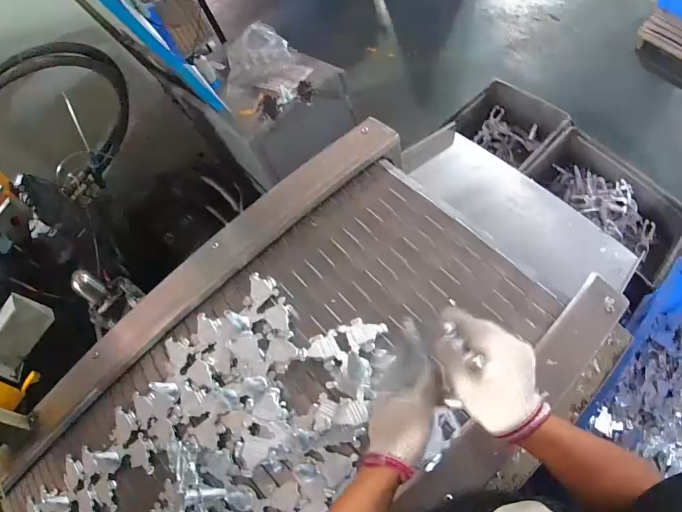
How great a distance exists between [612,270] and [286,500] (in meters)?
0.880

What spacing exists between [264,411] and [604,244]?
92.6 centimetres

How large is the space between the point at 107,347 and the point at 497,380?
0.729 metres

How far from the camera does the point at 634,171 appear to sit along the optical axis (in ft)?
3.431

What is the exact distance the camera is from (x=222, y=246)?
0.810 metres

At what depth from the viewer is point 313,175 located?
0.863m

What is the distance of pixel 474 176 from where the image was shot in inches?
43.49

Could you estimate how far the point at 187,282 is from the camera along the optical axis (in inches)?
30.63

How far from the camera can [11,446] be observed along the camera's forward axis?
2.189 ft

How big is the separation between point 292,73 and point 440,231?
0.910m

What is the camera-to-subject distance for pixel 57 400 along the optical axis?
698 millimetres

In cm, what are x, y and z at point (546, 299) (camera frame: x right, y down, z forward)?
(35.9, 7.3, 65.1)

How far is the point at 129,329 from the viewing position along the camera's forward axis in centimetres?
74.0

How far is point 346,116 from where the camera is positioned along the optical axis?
140.3 centimetres

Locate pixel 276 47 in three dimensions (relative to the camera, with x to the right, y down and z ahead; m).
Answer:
(-0.253, -0.813, 1.434)

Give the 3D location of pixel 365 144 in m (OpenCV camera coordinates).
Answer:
(0.052, -0.244, 0.877)
